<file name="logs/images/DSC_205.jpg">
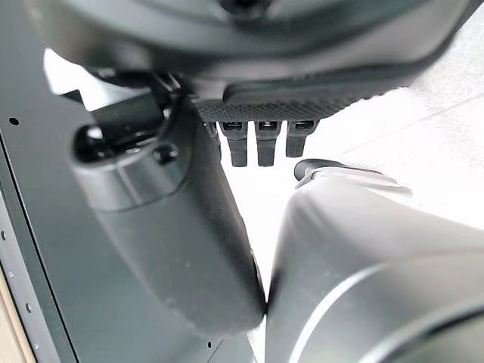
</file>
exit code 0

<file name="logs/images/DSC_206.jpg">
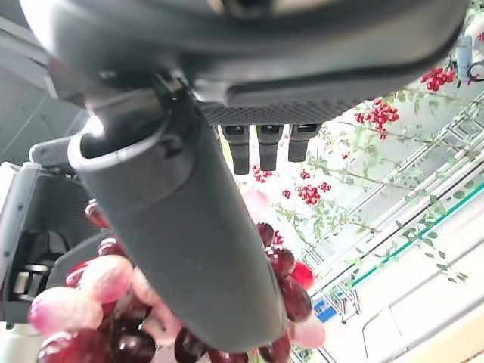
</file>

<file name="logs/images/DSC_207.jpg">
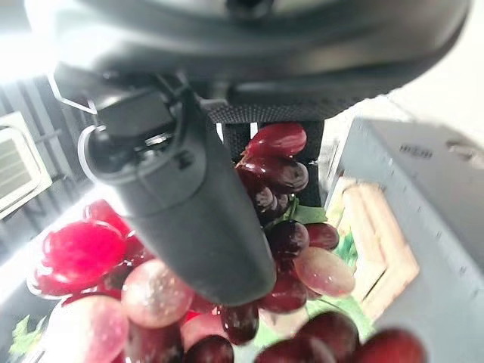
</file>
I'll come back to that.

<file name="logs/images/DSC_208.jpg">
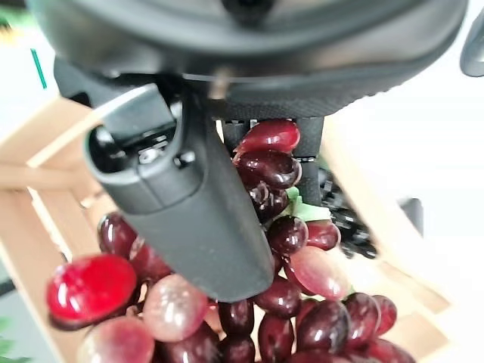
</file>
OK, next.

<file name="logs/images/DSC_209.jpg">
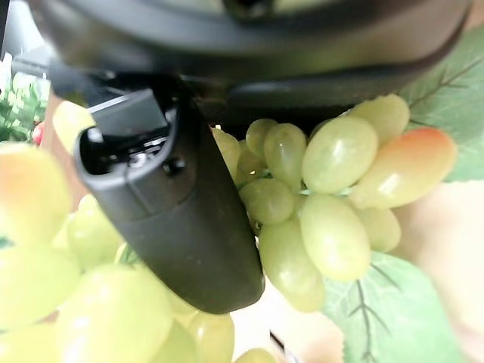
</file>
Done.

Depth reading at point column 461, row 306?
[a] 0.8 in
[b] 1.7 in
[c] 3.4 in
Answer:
[c] 3.4 in
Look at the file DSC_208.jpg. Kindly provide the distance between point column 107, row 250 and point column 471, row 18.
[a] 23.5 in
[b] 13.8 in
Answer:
[a] 23.5 in
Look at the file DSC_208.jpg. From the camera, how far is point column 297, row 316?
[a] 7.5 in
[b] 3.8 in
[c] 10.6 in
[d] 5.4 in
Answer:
[b] 3.8 in
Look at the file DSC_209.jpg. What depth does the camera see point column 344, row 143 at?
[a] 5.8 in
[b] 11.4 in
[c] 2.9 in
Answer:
[c] 2.9 in
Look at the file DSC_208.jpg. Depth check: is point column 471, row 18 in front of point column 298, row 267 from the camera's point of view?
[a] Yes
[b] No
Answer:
[b] No
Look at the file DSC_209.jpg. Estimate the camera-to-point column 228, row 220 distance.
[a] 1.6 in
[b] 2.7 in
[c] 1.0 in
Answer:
[b] 2.7 in
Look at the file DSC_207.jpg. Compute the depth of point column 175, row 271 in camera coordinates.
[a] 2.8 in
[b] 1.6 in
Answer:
[a] 2.8 in
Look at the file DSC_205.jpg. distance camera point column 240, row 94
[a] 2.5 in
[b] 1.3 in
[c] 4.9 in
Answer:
[a] 2.5 in
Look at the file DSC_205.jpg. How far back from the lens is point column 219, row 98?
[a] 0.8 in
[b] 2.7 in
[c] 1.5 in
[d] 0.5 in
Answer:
[b] 2.7 in
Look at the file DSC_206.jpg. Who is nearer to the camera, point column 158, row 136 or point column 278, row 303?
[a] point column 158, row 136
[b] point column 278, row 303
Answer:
[a] point column 158, row 136
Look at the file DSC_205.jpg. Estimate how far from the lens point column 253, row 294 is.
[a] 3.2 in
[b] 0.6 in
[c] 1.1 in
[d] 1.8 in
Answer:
[a] 3.2 in
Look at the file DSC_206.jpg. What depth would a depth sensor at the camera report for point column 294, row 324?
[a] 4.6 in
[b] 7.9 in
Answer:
[a] 4.6 in
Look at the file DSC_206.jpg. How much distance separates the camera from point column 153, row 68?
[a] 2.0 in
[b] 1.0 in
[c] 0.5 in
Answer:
[a] 2.0 in
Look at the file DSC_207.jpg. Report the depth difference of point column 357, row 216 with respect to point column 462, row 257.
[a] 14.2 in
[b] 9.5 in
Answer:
[b] 9.5 in
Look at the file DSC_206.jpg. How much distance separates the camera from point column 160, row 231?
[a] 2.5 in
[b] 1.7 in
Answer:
[a] 2.5 in
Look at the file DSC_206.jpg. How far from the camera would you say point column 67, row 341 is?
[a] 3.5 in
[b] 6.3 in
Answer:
[a] 3.5 in
